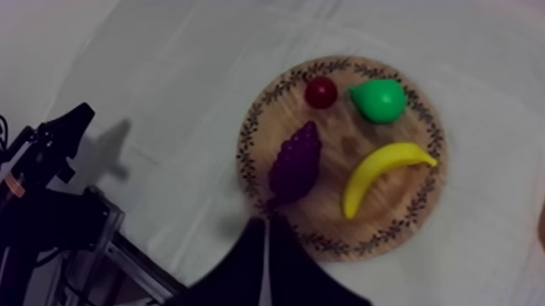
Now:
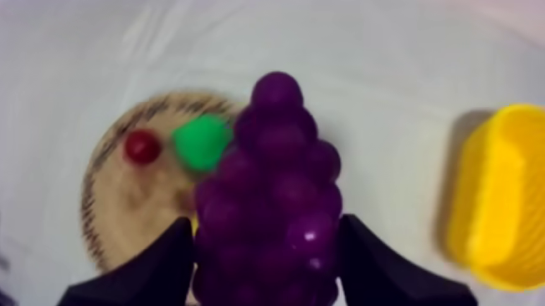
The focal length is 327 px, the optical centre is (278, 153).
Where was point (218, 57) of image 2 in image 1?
[396, 38]
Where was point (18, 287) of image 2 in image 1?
[127, 201]
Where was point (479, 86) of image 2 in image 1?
out of view
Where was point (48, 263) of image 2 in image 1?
[175, 182]
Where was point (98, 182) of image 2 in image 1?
[265, 113]
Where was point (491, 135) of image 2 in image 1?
out of view
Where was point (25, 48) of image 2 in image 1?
out of view
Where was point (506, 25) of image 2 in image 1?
out of view
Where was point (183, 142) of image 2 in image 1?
[369, 94]
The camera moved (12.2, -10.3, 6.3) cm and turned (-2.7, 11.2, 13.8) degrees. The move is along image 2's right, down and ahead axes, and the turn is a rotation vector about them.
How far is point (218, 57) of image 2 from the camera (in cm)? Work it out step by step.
Same point in image 1: (396, 38)
Lens distortion: too large to triangulate
Depth by eye ≈ 41.5 cm
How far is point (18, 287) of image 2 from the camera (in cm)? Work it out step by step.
Same point in image 1: (127, 201)
Lens distortion: too large to triangulate
Depth by eye ≈ 40.0 cm
